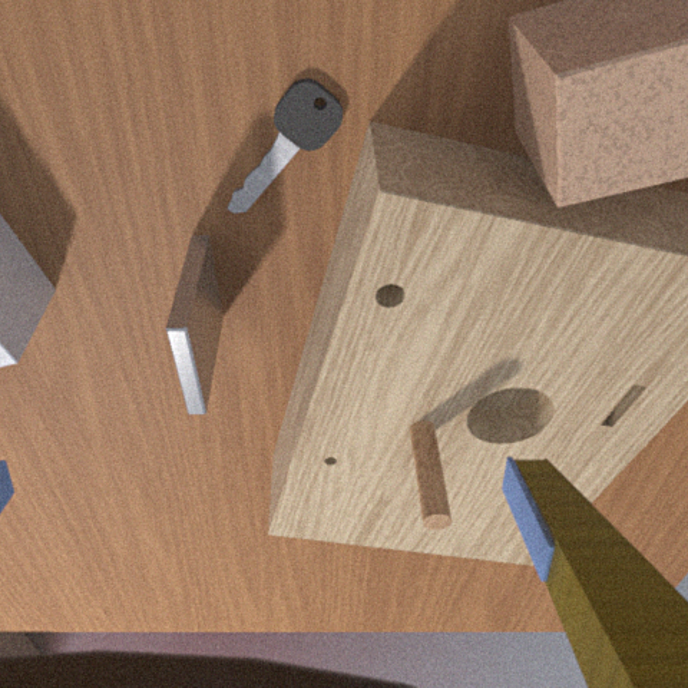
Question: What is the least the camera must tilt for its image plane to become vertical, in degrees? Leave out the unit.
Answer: 47

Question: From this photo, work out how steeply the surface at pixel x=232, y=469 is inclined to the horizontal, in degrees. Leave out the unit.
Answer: 0

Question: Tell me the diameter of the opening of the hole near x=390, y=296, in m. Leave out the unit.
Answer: 0.01

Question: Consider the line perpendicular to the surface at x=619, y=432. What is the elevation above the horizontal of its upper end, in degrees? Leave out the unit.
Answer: 89

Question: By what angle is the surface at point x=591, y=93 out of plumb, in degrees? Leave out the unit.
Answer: 90

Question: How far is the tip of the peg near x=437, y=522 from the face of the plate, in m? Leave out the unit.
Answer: 0.04

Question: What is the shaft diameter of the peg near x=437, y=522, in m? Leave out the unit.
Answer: 0.01

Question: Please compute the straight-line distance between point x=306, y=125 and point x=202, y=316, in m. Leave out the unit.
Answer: 0.07

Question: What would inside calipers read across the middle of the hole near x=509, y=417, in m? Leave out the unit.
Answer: 0.03

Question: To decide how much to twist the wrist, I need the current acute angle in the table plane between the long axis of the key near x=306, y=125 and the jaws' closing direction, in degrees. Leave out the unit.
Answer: 50

